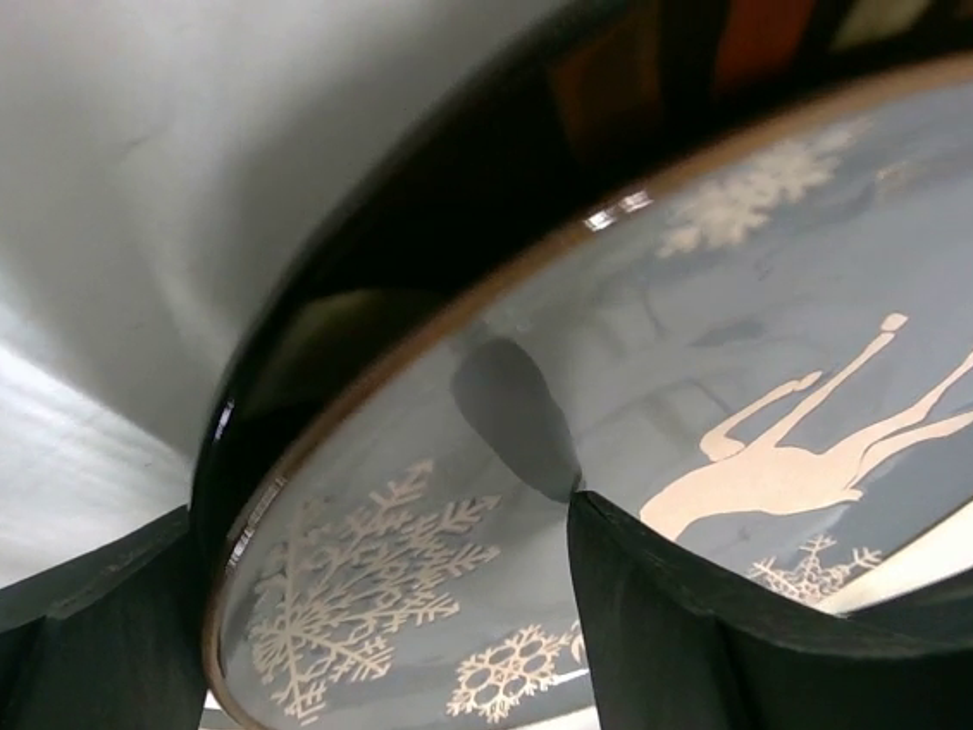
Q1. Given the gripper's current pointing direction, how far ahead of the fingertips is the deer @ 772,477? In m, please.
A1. 0.016m.

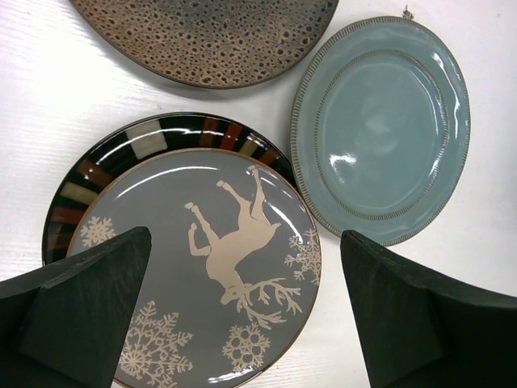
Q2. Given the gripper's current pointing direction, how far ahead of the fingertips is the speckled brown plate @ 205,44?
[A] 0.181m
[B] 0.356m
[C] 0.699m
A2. A

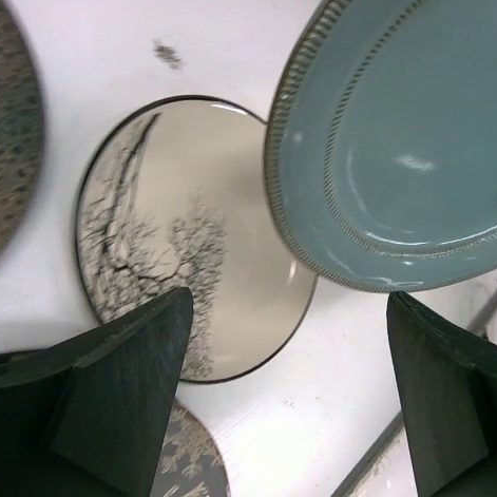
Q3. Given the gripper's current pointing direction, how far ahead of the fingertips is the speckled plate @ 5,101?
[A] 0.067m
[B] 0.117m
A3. B

